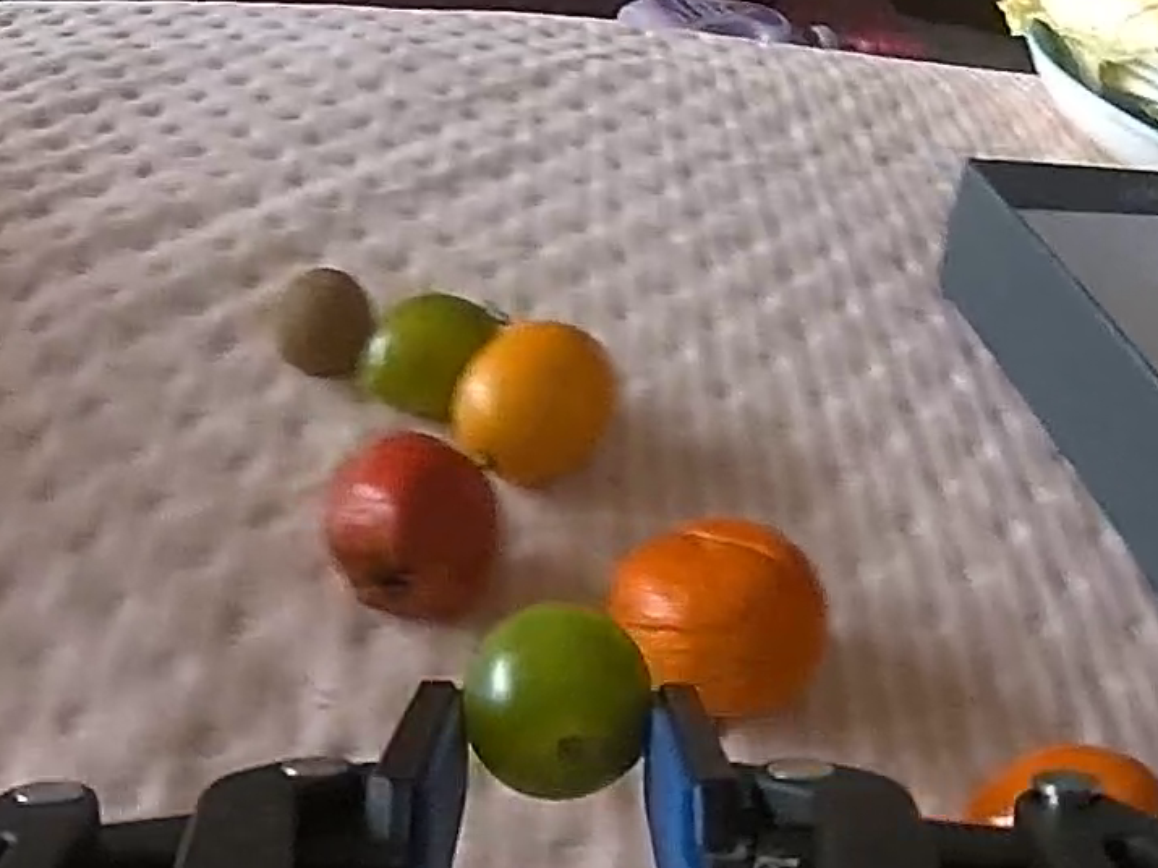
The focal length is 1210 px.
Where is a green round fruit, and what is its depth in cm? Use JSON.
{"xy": [556, 690], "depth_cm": 14.8}
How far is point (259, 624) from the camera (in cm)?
22.7
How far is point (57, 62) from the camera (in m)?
0.428
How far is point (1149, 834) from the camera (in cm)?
8.8
